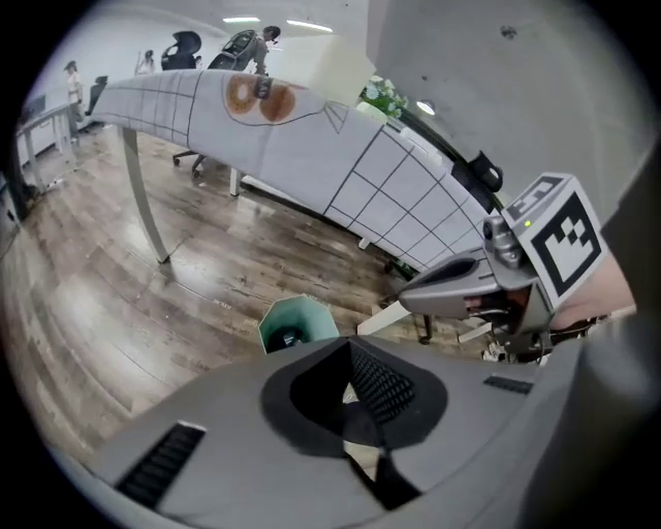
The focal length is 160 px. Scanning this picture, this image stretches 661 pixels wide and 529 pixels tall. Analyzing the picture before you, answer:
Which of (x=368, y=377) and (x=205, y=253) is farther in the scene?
(x=205, y=253)

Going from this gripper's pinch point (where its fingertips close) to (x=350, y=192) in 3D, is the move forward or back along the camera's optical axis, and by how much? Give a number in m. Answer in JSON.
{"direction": "forward", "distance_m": 0.123}

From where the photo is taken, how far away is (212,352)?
0.438m

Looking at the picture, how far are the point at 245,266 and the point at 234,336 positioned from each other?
13.59 inches

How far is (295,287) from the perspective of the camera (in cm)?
77.9

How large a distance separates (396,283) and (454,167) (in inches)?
35.89

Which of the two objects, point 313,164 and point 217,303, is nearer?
point 313,164

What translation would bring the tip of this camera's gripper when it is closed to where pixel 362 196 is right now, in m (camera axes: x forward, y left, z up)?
(0.127, -0.025, 0.155)

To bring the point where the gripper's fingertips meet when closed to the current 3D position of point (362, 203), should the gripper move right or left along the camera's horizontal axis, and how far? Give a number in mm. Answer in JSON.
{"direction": "right", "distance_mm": 26}

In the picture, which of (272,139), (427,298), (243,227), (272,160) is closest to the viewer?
(427,298)

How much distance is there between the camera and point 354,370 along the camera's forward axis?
94 millimetres

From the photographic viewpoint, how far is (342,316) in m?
0.795

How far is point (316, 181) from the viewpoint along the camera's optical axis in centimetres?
22.3

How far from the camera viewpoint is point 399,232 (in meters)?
0.280

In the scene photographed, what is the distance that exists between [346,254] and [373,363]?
1047 mm

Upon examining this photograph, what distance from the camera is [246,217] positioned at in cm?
90.4

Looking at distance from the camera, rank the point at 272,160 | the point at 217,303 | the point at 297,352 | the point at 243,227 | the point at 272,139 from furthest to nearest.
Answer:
1. the point at 243,227
2. the point at 217,303
3. the point at 272,160
4. the point at 272,139
5. the point at 297,352

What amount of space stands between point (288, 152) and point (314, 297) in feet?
2.284

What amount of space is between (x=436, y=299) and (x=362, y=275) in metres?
0.944

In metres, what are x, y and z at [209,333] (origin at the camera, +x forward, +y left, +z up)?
(0.472, 0.517, -0.283)

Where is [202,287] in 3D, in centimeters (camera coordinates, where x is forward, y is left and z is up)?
(55.4, 61.2, -11.8)

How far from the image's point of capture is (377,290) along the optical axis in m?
1.033

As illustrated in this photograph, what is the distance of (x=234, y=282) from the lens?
2.111ft

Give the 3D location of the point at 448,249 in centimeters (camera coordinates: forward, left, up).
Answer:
(29.6, -22.9, 2.5)

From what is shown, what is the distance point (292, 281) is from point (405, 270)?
0.808 meters

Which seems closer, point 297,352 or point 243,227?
point 297,352

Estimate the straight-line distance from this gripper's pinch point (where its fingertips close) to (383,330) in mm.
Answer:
841
